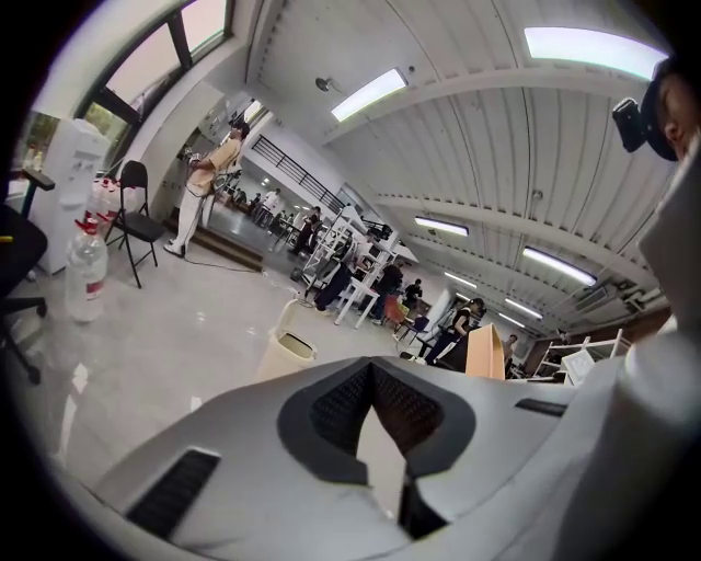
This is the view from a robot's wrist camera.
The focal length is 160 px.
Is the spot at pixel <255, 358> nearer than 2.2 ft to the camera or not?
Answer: No.
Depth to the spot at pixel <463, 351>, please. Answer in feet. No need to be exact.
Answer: 5 ft.
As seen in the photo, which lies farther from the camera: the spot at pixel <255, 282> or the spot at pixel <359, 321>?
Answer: The spot at pixel <359, 321>.
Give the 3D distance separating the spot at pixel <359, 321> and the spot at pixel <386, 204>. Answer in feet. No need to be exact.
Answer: 9 ft.
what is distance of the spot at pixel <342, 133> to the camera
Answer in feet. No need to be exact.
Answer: 7 ft.
